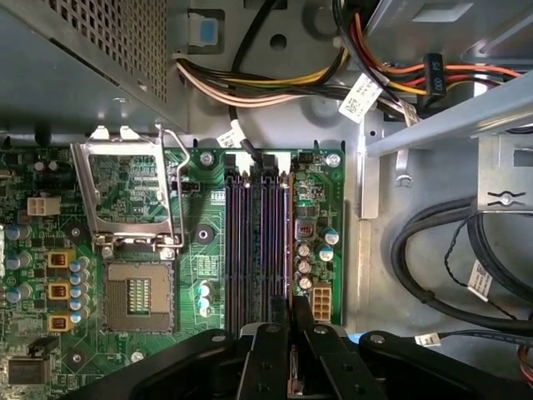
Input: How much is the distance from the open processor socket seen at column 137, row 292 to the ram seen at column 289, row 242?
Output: 3.7in.
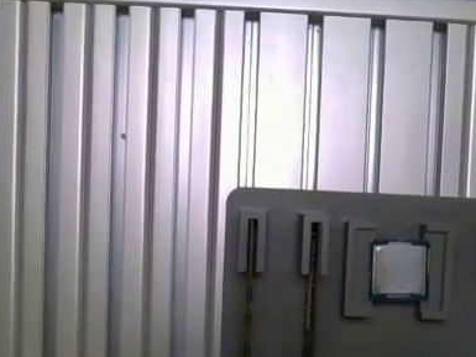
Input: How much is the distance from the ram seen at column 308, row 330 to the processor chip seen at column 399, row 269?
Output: 2.6in.
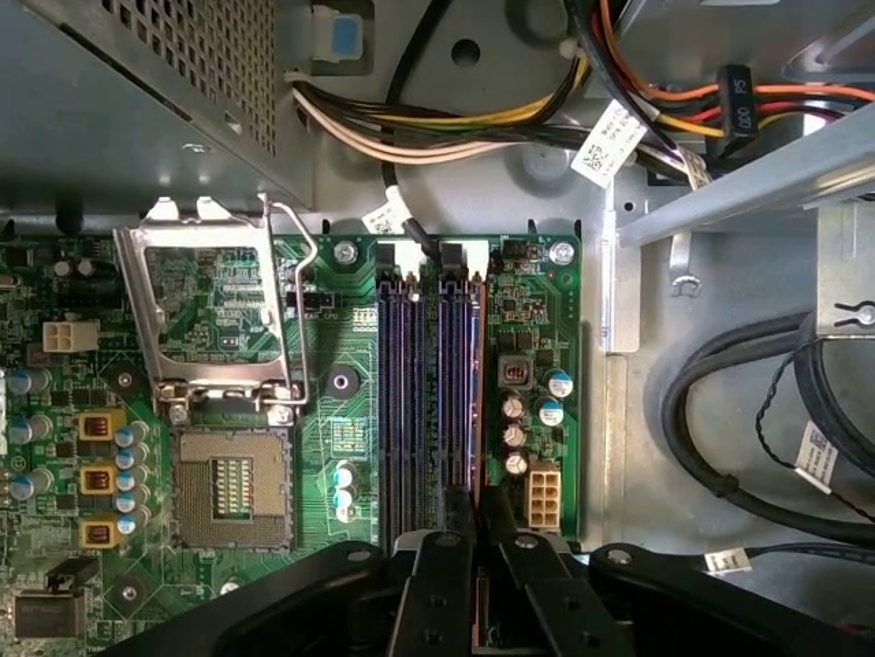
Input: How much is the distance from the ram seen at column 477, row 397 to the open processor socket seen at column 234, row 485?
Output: 3.5in.
